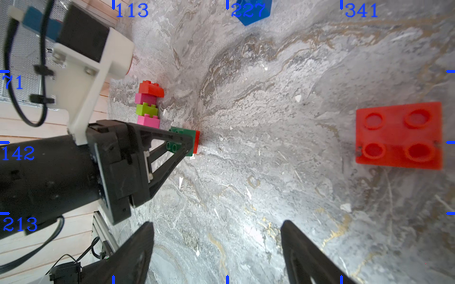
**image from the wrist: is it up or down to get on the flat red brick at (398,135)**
Up

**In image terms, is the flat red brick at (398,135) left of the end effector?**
Nope

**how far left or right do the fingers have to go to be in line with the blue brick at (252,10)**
1.3 in to the right

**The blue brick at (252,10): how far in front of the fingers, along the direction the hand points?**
5.5 in

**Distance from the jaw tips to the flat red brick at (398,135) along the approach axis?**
0.6 in

